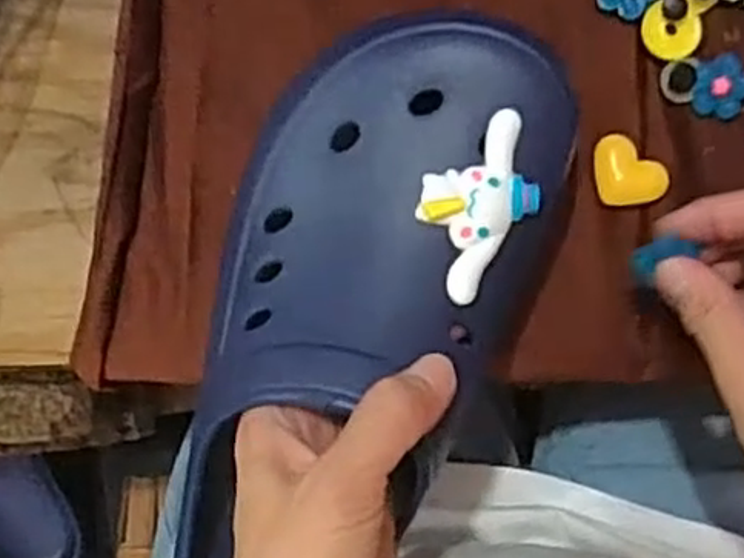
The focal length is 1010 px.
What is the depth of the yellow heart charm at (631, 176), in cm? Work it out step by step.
Opposite edges: (592, 172), (668, 172)
Actual span ≈ 3.1 cm
Apparent span = 668 − 592 = 76 px
Distance from the camera = focal length × actual span ÷ apparent span = 1010 × 3.1 ÷ 76 = 41.2 cm
